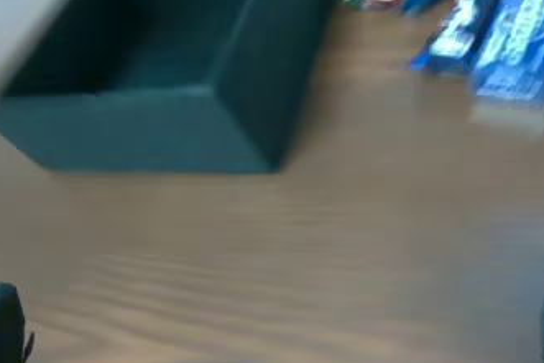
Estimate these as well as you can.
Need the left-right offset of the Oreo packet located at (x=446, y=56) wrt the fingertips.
9.5 cm to the right
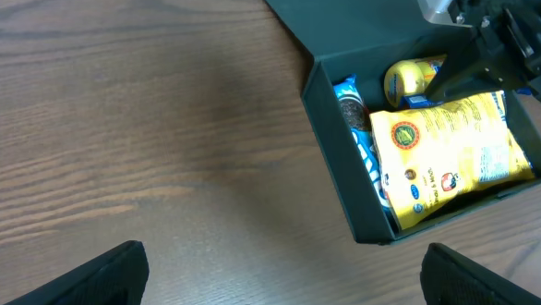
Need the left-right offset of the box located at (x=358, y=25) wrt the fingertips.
8.5 cm to the right
